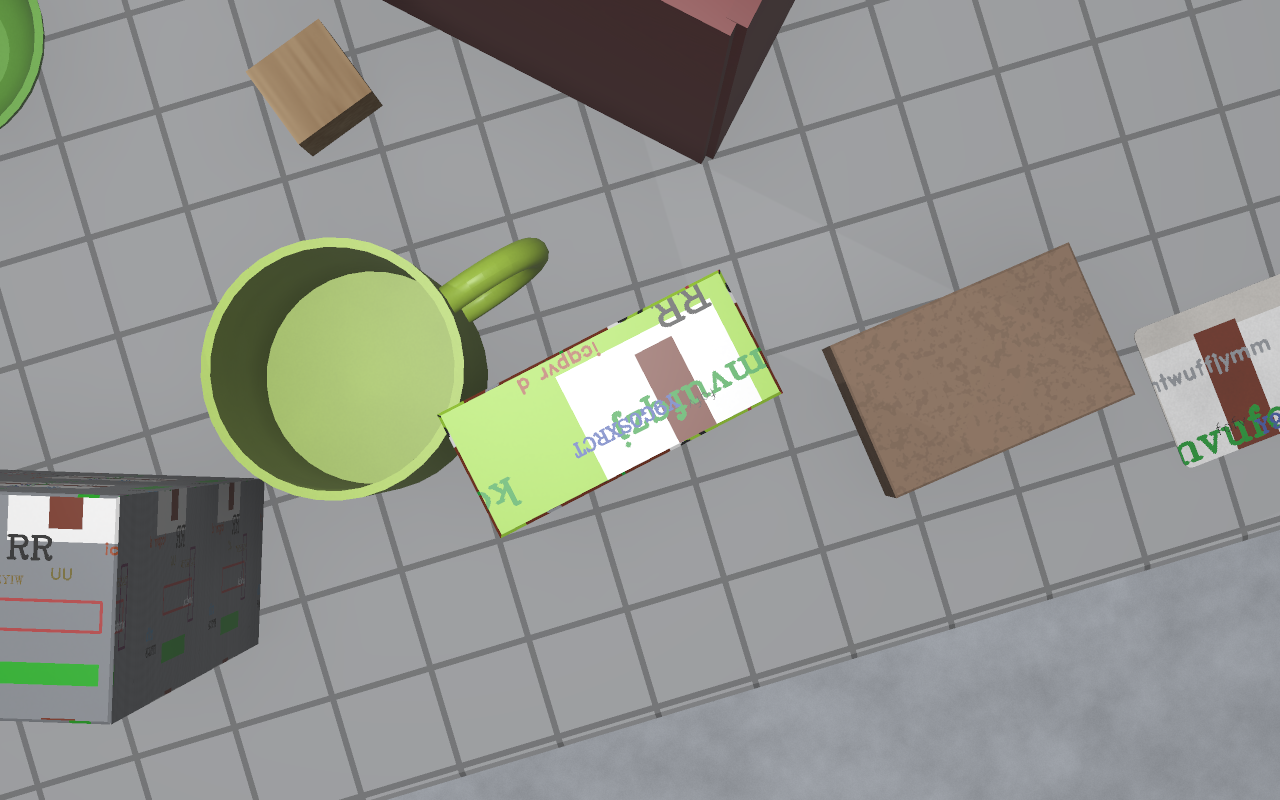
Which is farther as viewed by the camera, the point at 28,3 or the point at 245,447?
the point at 28,3

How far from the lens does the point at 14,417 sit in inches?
29.58

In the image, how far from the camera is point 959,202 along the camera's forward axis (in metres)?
0.753

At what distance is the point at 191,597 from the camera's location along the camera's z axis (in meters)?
0.633

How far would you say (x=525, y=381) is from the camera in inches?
22.00

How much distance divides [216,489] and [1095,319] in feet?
0.999

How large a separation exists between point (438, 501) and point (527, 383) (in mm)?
201

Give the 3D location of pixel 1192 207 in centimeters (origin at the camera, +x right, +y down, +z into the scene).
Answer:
(20.1, -7.0, 75.2)

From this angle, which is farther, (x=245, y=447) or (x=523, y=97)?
(x=523, y=97)

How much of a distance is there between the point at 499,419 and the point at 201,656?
15.6 cm

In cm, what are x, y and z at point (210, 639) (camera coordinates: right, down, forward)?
(-13.8, 7.7, 66.4)

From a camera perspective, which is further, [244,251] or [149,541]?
[244,251]

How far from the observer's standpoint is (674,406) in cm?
55.9

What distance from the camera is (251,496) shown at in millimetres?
726

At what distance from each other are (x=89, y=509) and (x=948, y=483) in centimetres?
33.1

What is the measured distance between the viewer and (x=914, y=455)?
0.717 meters

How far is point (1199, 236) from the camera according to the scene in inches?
29.62

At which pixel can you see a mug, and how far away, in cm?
(350, 363), 74.8 cm
